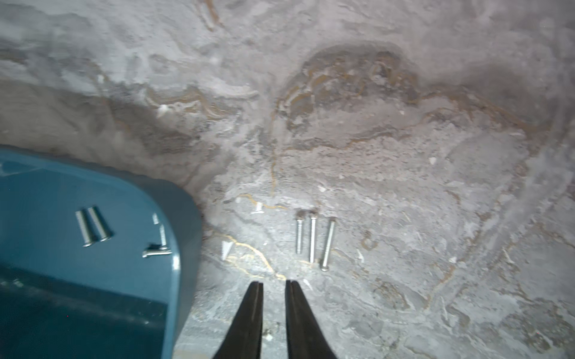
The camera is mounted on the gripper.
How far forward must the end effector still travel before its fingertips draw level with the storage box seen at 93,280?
7.4 centimetres

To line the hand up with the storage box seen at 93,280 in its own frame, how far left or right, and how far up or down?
left by 18.6 centimetres, down by 8.9 centimetres

